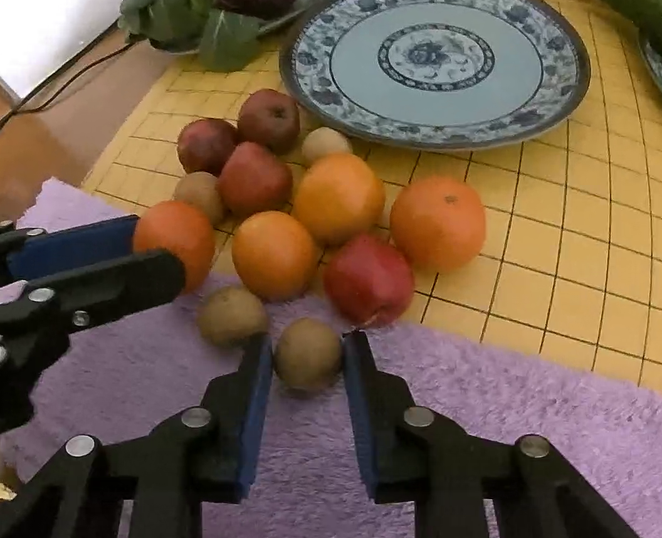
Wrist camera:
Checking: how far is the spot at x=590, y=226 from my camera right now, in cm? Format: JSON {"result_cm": 13.9}
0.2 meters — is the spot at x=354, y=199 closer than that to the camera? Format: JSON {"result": true}
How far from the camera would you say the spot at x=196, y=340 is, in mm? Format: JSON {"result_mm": 149}
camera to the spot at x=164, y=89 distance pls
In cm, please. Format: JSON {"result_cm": 24.5}
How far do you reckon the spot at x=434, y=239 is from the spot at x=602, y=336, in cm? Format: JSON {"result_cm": 8.0}
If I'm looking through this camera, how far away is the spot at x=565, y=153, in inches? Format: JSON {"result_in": 6.1}
